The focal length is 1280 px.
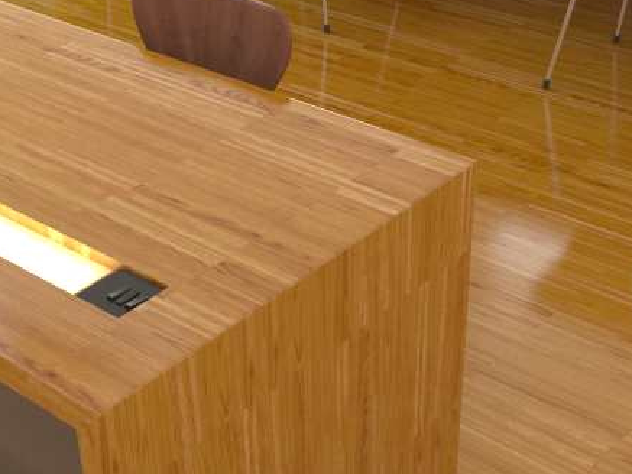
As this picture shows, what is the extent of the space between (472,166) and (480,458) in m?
0.60

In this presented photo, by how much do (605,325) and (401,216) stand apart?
93 cm

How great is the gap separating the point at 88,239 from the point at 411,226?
0.46 m

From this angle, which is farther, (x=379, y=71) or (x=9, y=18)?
(x=379, y=71)

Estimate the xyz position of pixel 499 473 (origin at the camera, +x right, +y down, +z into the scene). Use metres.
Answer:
(0.31, 0.41, 2.24)

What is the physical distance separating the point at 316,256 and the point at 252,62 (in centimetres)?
67

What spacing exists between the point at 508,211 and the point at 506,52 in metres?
0.87

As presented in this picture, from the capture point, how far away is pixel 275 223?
5.89 feet

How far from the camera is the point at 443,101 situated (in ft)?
11.4

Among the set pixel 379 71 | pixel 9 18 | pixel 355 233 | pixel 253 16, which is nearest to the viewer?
pixel 355 233

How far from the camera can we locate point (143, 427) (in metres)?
1.52

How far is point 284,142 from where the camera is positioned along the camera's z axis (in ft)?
6.56

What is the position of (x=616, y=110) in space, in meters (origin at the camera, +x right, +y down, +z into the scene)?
(0.76, -0.32, 3.40)

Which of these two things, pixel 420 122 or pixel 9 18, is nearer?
pixel 9 18

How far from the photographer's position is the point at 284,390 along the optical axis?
5.70ft

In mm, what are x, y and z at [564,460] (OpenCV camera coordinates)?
(427, 388, 2272)

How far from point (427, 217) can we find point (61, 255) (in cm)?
53

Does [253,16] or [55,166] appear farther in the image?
[253,16]

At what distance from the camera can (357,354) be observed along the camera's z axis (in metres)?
1.86

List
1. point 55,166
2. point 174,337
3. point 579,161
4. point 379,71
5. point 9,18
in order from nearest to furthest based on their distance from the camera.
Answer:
1. point 174,337
2. point 55,166
3. point 9,18
4. point 579,161
5. point 379,71

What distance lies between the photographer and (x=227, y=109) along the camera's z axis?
2104mm

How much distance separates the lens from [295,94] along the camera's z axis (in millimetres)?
3531

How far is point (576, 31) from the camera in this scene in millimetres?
3833
